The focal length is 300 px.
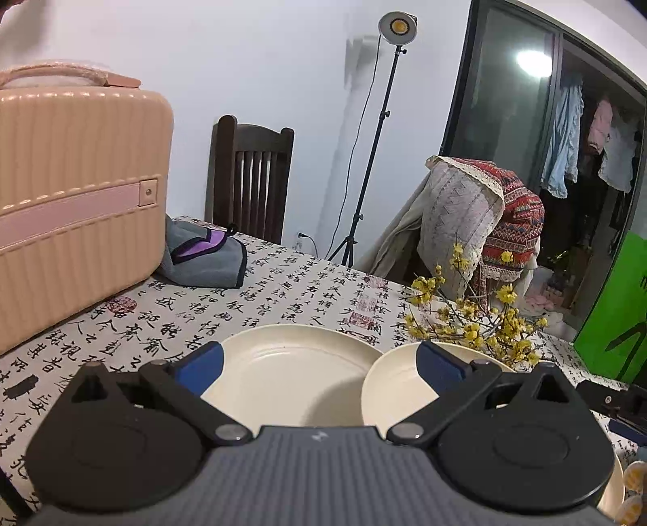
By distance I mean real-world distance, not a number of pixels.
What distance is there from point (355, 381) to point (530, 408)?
245mm

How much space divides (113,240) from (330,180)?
153.6 cm

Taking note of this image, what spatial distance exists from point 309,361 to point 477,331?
19.5 centimetres

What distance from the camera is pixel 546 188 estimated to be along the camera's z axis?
6.348 ft

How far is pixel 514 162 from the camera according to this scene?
1.571m

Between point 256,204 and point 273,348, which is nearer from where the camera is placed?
point 273,348

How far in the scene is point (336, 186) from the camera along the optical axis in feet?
5.585

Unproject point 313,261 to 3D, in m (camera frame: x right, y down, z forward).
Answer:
(-0.015, -0.014, 0.554)

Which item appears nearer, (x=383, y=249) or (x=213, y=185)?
(x=213, y=185)

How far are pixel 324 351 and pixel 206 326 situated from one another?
134mm

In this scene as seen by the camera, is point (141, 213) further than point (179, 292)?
No

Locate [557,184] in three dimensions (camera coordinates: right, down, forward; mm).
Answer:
(1952, -703, 1867)

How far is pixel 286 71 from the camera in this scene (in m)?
0.834

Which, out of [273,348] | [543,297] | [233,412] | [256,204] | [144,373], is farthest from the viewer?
[543,297]

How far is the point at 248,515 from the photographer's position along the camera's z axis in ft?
0.119

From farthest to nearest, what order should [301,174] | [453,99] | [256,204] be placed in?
[453,99]
[301,174]
[256,204]

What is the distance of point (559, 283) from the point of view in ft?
9.535

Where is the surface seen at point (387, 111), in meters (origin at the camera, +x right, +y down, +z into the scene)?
(0.359, -0.861, 1.463)

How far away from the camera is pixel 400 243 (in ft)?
3.567

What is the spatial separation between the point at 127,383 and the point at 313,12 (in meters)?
1.217

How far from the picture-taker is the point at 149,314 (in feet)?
0.984

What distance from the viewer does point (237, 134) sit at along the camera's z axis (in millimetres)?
691

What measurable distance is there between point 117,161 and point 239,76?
0.539 meters
